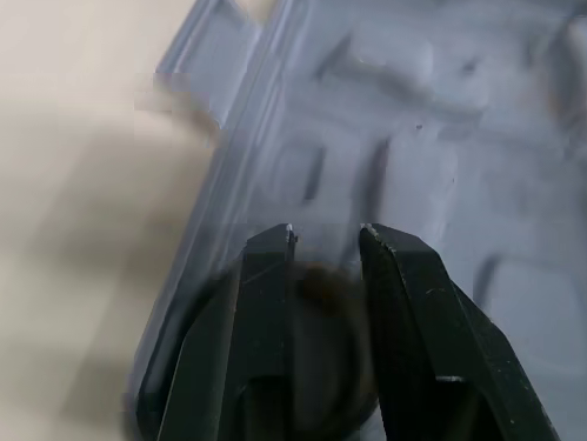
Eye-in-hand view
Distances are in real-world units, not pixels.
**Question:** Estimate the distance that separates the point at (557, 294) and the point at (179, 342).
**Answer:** 9.3 cm

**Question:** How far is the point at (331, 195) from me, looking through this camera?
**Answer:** 12.5 cm

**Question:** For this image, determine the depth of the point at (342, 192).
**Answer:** 12.6 cm

